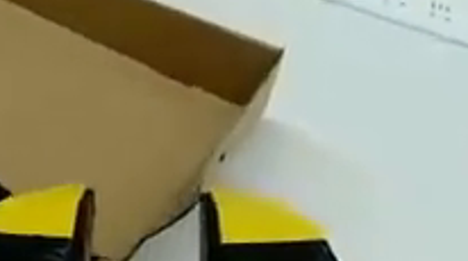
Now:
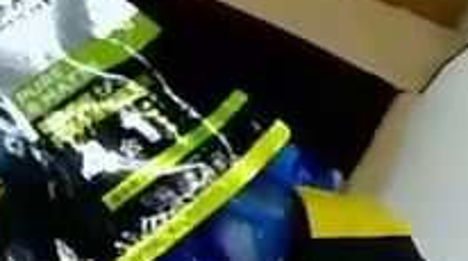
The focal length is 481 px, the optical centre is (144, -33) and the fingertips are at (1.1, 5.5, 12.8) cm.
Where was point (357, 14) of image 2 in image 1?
[138, 101]
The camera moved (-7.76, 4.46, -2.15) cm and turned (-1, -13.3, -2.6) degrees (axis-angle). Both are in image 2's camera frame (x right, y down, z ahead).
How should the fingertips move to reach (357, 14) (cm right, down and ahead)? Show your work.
In image 1: (138, 101)
Lens distortion: too large to triangulate
Depth by eye ≈ 25.5 cm
Right of the camera ≈ 12.2 cm
Down from the camera ≈ 2.7 cm
Offset = (right, down, depth) − fingertips = (12.2, 2.7, 25.5) − (1.1, 5.5, 12.8) = (11.1, -2.8, 12.7) cm
Between the fingers? no
